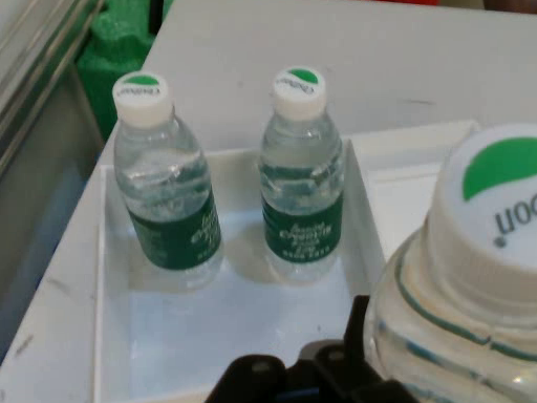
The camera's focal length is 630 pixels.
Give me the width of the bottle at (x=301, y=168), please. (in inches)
2.2
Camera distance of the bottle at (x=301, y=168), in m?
0.401
